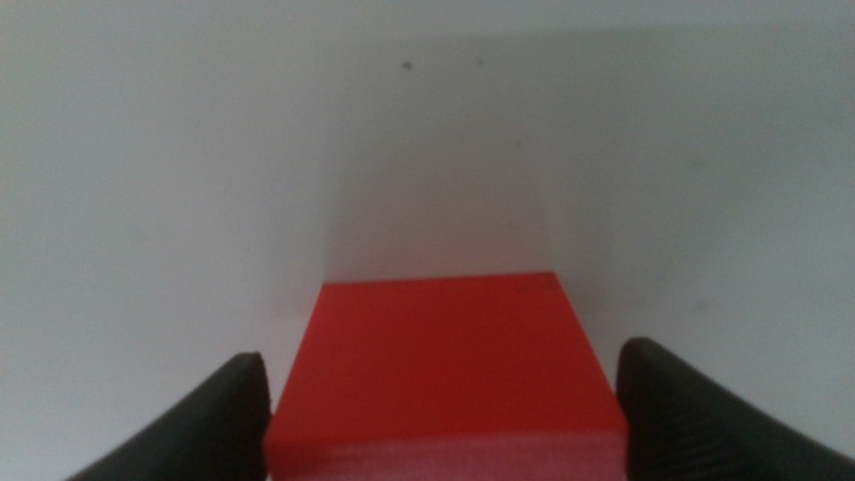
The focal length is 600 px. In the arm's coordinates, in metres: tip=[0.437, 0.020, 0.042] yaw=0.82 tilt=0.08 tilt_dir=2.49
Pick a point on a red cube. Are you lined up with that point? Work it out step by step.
Red cube: at (448, 368)
Spot straight below the gripper: (453, 388)
Offset right in the image ≈ 0.000 m
Offset up in the image ≈ 0.009 m
Image right, in the arm's axes = (cos(yaw), sin(yaw)) = (cos(0.82), sin(0.82)) = (0.682, 0.731)
Image up, in the arm's axes = (-sin(yaw), cos(yaw)) = (-0.731, 0.682)
Move = offset right · image right + offset up · image up = 0.000 · (0.682, 0.731) + 0.009 · (-0.731, 0.682) = (-0.007, 0.006) m
Goal = tip + move = (0.437, 0.020) + (-0.007, 0.006) = (0.430, 0.026) m
Distance to move = √((-0.007)² + 0.006²) = 0.009 m
Lined up (within 0.02 m)? 0.009 < 0.02, so yes
